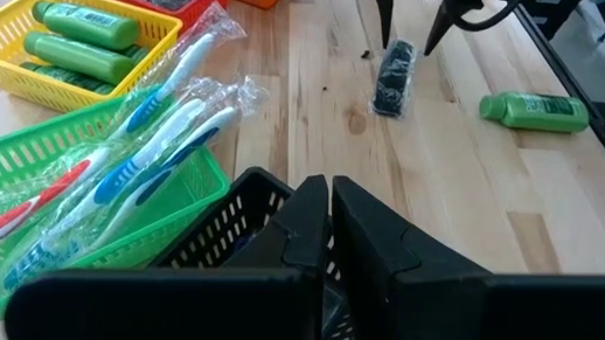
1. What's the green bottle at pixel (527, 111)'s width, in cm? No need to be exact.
3 cm
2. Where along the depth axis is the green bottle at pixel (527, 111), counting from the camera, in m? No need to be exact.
0.37 m
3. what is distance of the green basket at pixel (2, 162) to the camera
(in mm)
269 mm
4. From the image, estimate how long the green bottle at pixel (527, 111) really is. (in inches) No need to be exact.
4 in
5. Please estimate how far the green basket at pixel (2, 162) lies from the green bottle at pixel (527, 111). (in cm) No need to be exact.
45 cm
